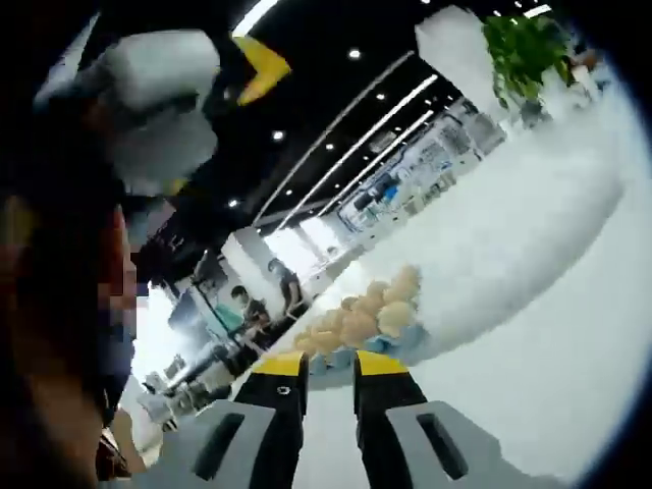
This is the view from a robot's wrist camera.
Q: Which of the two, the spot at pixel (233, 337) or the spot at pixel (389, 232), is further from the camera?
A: spot at pixel (389, 232)
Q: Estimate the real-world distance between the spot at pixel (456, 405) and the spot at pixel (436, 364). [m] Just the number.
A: 0.06
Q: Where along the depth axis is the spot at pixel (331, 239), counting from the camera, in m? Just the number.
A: 6.47
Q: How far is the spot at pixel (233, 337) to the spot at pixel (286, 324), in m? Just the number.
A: 0.75
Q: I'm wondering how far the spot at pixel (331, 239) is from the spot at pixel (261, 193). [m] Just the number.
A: 2.78
